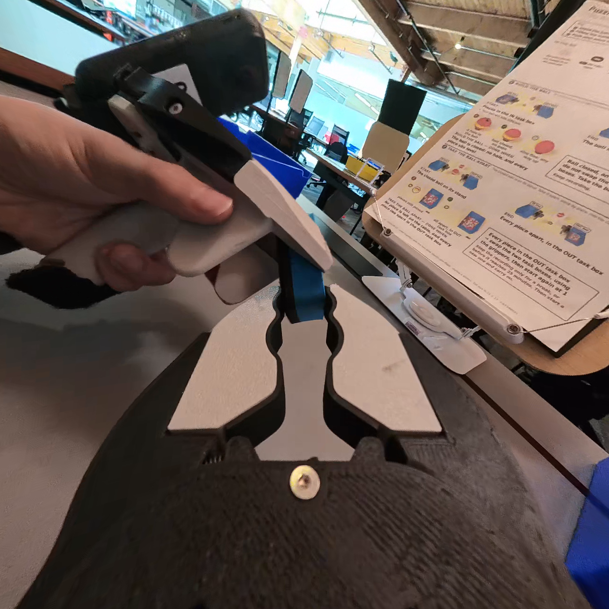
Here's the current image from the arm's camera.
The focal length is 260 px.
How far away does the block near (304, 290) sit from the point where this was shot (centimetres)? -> Roughly 11.8cm
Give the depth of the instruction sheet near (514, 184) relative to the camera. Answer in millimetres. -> Roughly 325mm
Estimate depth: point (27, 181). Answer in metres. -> Roughly 0.111m
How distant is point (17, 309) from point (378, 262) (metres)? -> Roughly 0.577m
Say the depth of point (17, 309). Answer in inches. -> Roughly 6.6in
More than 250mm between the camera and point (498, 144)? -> Yes
